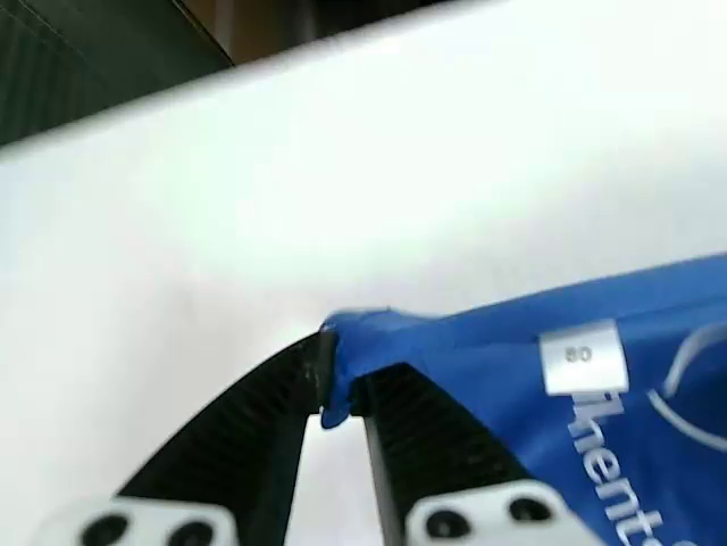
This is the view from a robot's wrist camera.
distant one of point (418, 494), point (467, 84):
point (467, 84)
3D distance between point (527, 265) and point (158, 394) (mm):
216
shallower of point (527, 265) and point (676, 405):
point (676, 405)
